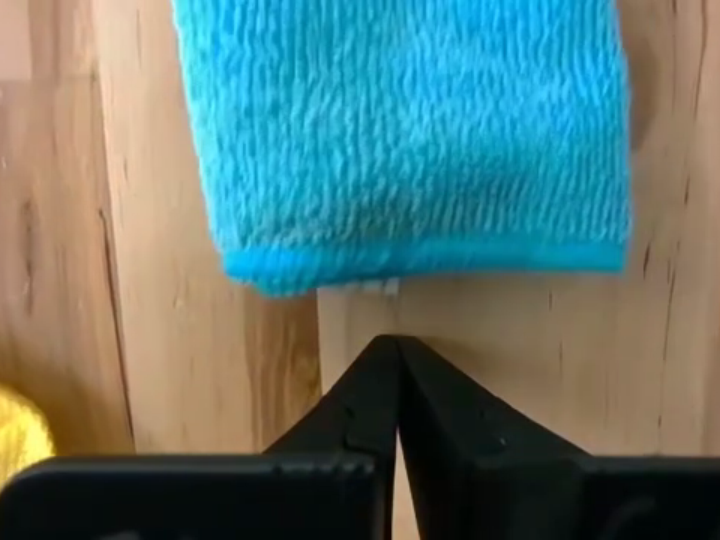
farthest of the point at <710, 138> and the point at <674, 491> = point at <710, 138>
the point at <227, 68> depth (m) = 0.077
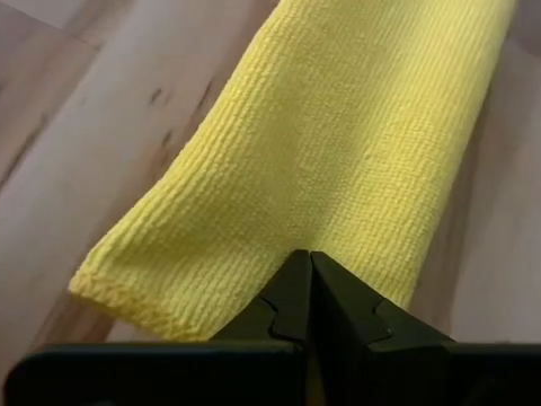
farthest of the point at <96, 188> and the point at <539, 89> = point at <539, 89>
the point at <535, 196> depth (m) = 0.134
